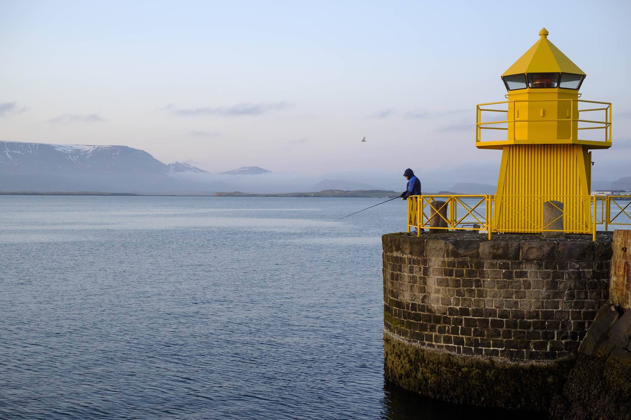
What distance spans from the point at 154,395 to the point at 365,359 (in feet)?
19.7

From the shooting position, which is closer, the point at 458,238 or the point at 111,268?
the point at 458,238

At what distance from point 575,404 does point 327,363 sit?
7142 millimetres

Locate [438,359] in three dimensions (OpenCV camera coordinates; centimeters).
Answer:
(262, 319, 1274)

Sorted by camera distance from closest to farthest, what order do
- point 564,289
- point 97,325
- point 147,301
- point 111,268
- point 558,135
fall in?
point 564,289 → point 558,135 → point 97,325 → point 147,301 → point 111,268

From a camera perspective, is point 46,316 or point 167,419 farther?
point 46,316

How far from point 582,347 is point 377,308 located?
41.8 feet

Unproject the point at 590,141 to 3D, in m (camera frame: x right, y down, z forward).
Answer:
(6.84, -1.70, 14.84)

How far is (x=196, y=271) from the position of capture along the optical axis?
35.8 meters

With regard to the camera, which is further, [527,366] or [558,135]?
[558,135]

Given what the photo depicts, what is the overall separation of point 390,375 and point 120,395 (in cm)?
648

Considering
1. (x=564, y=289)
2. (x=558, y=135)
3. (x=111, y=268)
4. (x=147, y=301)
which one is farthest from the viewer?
(x=111, y=268)

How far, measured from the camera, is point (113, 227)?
79.6 metres

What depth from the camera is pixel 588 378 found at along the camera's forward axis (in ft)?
37.0

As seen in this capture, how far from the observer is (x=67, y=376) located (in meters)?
15.6

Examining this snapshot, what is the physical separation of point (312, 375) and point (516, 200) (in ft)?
23.0

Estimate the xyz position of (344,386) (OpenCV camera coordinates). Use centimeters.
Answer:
(73, 445, 1509)

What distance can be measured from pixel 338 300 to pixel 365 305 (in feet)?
5.30

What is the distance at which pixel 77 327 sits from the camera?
2083cm

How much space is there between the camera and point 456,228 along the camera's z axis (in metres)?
14.1

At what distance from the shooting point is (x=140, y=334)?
19.9 meters

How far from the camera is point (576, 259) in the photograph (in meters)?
11.8

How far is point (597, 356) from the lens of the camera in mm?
11203
